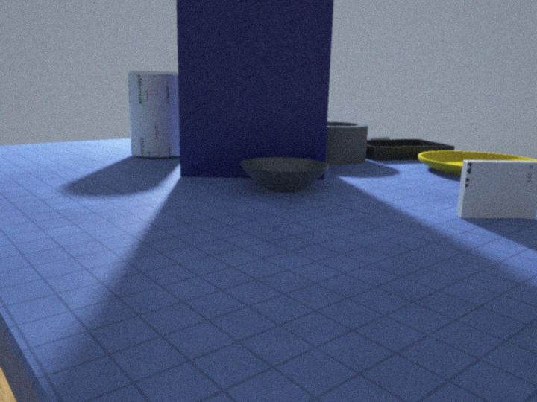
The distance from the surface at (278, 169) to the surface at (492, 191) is 203 mm.
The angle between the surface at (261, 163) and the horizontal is 51 deg.
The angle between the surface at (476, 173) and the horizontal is 90 deg.
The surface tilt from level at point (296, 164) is 48 deg.
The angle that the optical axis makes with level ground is 14 deg.
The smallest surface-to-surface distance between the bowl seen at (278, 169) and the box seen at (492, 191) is 116 mm.
